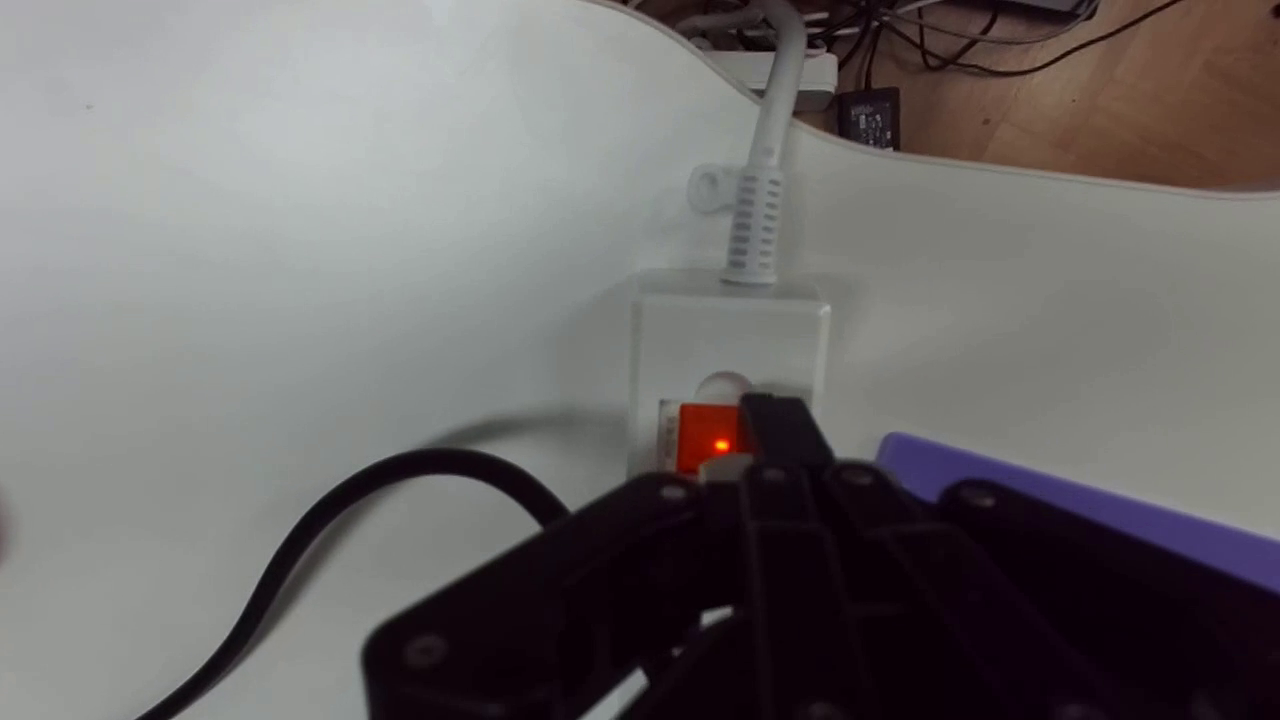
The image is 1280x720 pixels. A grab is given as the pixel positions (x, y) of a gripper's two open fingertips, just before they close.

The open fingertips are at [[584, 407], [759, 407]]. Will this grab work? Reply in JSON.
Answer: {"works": true}

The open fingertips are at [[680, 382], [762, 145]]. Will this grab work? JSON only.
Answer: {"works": false, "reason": "too_narrow"}

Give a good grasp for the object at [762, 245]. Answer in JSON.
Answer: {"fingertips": [[594, 269], [844, 269]]}

